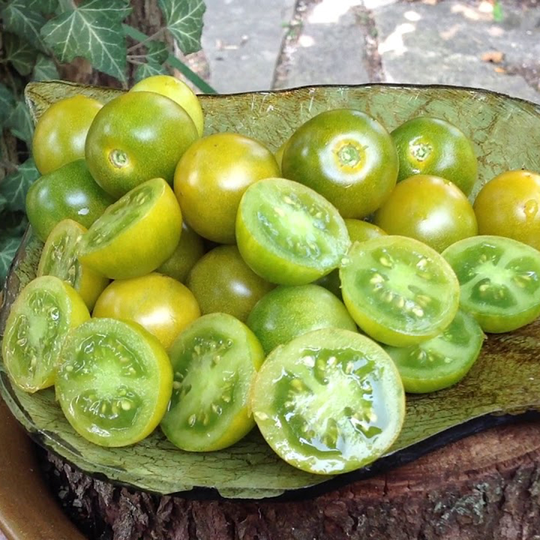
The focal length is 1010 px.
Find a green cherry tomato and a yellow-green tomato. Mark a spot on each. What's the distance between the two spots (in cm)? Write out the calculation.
Green cherry tomato: pixel (329, 401), depth ≈ 24.4 cm
Yellow-green tomato: pixel (220, 181), depth ≈ 27.3 cm
Gap in the image plane ≈ 6.2 cm
Depth gap = 27.3 - 24.4 = 2.9 cm
Distance = sqrt(gap in the image plane^2 + depth gap^2) = sqrt(6.2^2 + 2.9^2) = 6.8 cm
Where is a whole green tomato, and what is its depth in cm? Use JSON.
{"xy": [226, 283], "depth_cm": 28.0}
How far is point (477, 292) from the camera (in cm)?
28.0
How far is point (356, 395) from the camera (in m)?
0.244
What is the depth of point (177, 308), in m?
0.273
